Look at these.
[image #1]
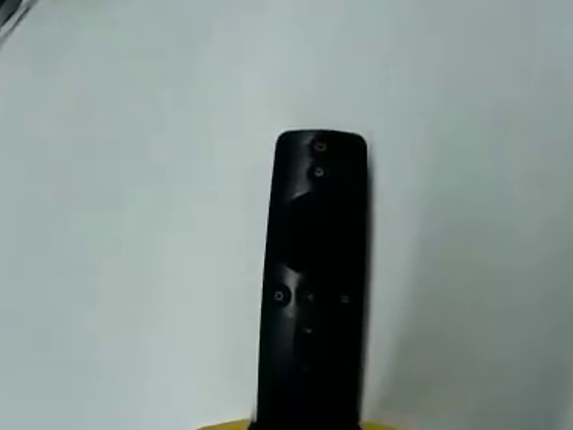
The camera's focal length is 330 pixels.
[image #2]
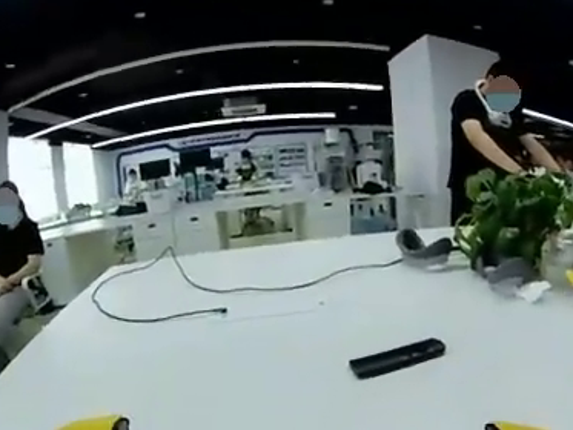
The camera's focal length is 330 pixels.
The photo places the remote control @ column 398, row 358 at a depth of 40.4 cm.
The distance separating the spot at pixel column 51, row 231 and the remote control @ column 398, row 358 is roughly 353.6 cm.
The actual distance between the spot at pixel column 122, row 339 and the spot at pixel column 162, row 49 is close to 318.5 cm.
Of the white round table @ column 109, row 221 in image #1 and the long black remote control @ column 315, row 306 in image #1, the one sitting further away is the white round table.
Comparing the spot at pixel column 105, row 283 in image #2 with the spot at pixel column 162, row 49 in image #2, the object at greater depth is the spot at pixel column 162, row 49 in image #2.
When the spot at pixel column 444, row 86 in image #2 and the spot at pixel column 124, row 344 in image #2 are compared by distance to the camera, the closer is the spot at pixel column 124, row 344 in image #2.
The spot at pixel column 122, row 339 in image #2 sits 54.5 cm from the camera.
